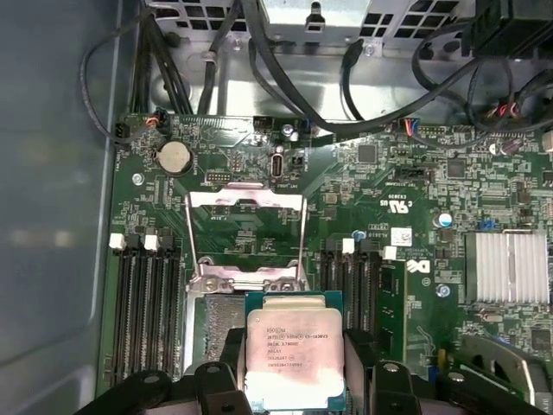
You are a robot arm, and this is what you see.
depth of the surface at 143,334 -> 20.8 cm
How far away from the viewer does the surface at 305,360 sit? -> 15.1 cm
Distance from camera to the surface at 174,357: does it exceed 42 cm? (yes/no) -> no
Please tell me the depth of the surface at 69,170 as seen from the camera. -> 17.7 cm
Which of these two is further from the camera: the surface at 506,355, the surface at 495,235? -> the surface at 495,235
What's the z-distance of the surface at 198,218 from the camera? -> 21.6 cm
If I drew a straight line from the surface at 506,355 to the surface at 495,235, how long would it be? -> 7.7 cm
